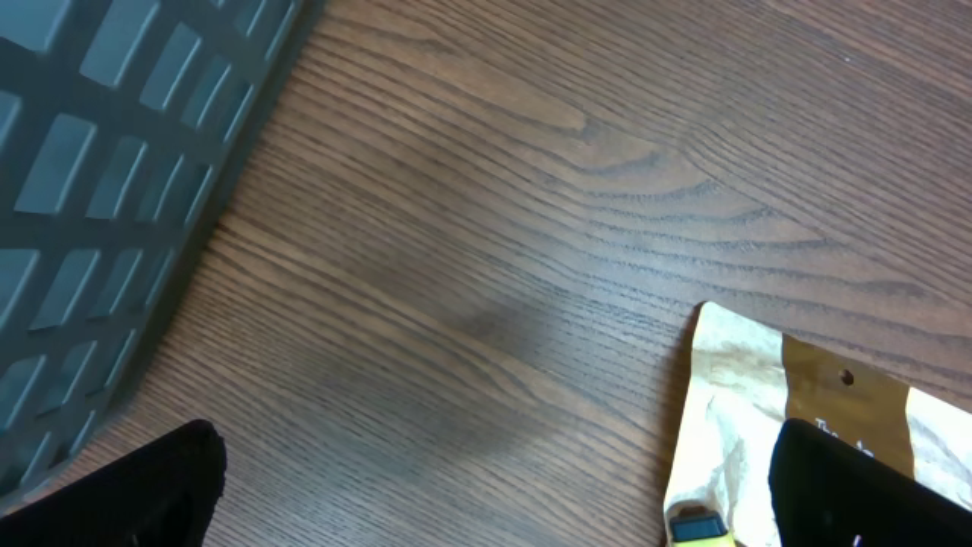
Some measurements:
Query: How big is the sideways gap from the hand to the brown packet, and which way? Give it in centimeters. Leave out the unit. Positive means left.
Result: -12.8
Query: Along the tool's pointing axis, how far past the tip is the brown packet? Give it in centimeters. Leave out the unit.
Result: 10.9
